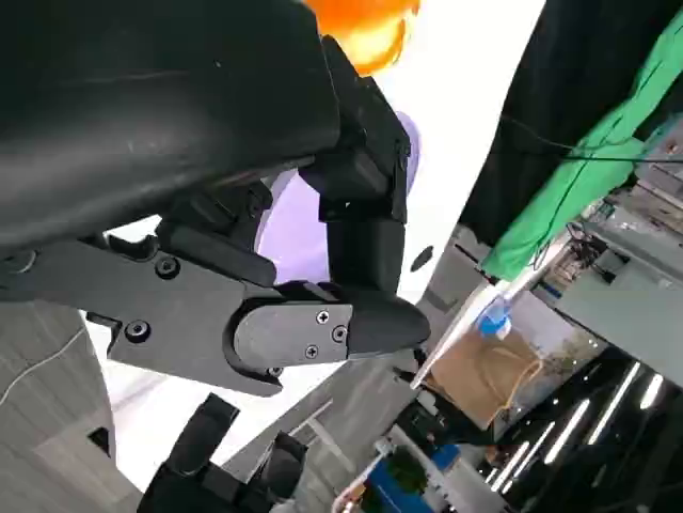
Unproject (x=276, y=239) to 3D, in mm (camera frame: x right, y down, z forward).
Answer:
(-61, -16, 366)

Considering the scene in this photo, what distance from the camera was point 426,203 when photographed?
1.858 feet

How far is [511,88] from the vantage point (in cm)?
70.4

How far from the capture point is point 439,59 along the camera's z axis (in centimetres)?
36.8

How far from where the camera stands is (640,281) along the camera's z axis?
3.898 feet

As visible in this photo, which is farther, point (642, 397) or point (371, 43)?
point (642, 397)

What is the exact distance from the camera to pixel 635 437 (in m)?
4.23

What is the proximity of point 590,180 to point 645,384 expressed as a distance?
4762mm

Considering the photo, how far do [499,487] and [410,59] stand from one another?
585.8 cm

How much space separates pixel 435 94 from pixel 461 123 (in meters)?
0.09

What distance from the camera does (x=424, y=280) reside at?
814 millimetres

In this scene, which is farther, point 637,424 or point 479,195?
point 637,424

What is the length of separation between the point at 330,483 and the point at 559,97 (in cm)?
420.5

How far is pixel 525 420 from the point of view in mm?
5348

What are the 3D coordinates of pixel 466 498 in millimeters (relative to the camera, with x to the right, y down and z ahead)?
(1528, 3080, 5320)

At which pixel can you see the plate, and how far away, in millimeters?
(294,229), 374 millimeters

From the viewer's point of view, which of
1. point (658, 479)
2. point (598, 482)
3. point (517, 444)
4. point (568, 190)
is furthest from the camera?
point (517, 444)

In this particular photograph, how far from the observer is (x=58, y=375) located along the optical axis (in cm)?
120.1

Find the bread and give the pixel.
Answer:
(368, 26)
